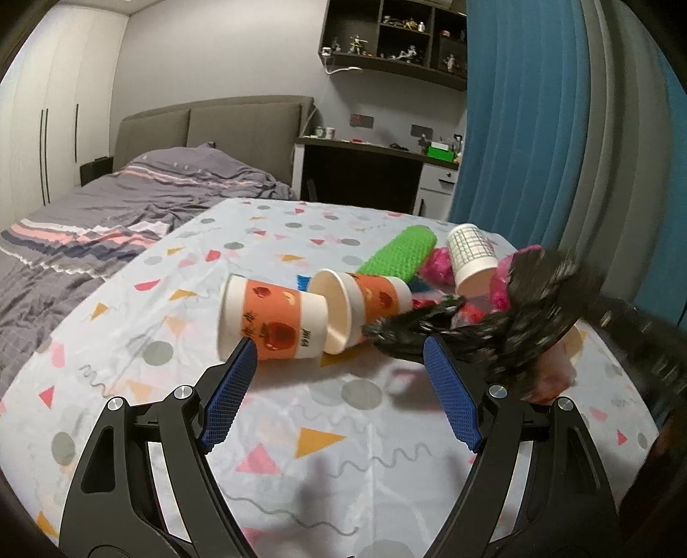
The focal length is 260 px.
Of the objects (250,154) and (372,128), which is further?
(372,128)

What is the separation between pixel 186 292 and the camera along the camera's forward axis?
26.3cm

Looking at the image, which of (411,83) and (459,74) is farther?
(411,83)

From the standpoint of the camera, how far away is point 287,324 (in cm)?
17.8

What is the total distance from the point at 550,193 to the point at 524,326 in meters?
0.704

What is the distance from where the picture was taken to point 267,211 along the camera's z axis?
549 mm

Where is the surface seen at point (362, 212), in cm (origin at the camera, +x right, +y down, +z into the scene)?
(5.1, -14.9, 62.6)

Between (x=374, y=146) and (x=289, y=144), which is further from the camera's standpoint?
(x=289, y=144)

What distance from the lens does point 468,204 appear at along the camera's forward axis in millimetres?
1173

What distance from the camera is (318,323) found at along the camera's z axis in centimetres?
18.6

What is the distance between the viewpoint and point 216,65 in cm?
136.5

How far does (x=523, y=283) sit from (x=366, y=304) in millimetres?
123

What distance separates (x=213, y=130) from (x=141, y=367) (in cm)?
182.4

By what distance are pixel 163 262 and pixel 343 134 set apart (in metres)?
1.743

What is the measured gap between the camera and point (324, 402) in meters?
0.176

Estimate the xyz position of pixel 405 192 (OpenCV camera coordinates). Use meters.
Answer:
(0.379, -0.477, 1.452)

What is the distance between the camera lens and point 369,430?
158mm

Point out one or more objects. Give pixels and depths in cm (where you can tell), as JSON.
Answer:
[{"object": "patterned tablecloth", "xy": [326, 429], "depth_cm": 15.6}, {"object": "bed", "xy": [107, 223]}, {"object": "blue curtain", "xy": [524, 128], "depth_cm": 67.2}, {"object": "checked white cup", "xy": [470, 253], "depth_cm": 27.8}, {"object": "desk", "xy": [369, 171], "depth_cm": 150.7}, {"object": "green textured roll", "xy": [397, 253], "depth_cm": 32.1}]
